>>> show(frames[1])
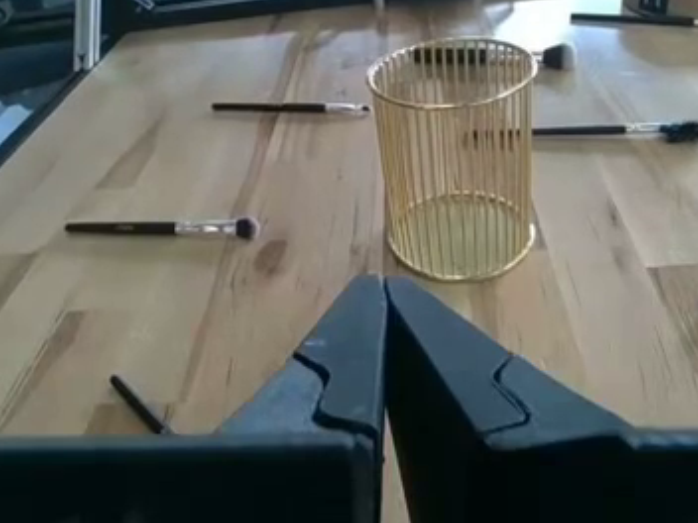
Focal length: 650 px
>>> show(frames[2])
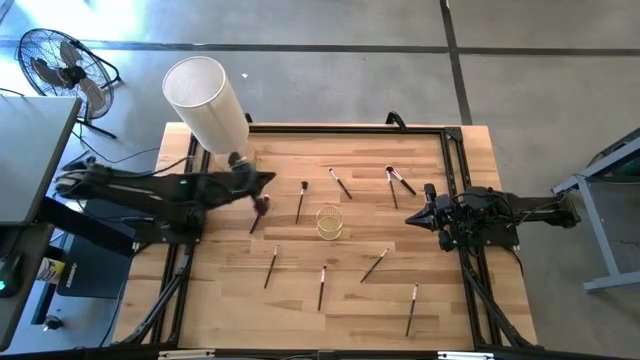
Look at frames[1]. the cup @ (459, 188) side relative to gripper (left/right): right
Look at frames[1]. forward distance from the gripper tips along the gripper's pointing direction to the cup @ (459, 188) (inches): 7.8
